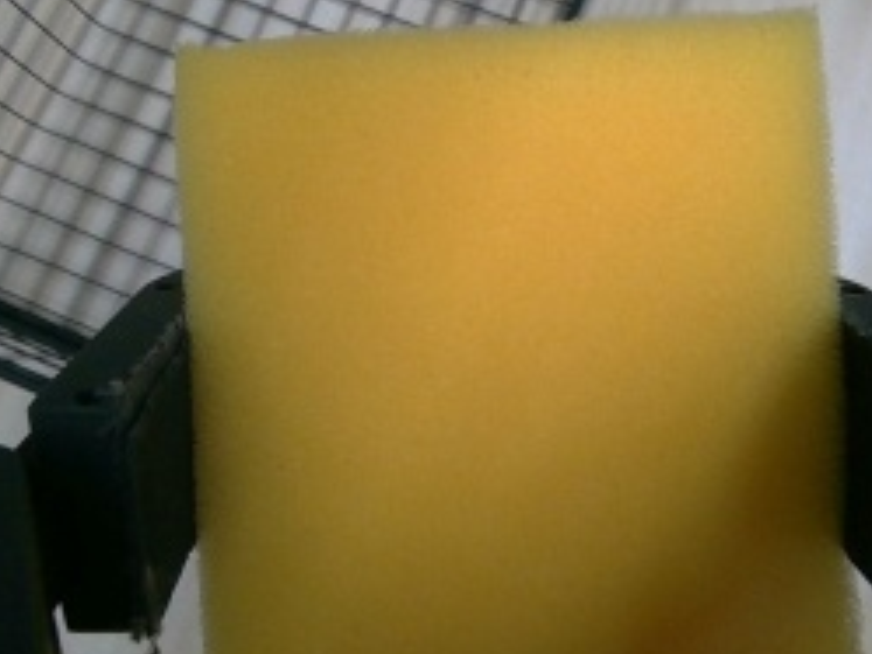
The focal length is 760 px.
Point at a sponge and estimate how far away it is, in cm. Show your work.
Position in the image: (509, 218)
Opposite edges: (193, 375), (833, 344)
Size in the image = √((833 − 193)² + (375 − 344)²) = 641 px
True size ≈ 6.9 cm
Distance from the camera = focal length × true size / size in the image = 760 × 6.9 / 641 = 8.2 cm
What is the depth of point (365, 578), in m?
0.079
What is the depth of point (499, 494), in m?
0.079
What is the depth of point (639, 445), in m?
0.079
